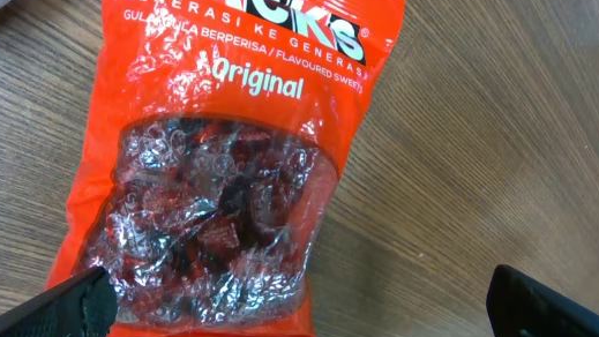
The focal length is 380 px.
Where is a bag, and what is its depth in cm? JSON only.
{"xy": [251, 31], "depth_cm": 11.4}
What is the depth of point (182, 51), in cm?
10.7
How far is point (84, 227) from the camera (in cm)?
11.1
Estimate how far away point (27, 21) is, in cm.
11.5
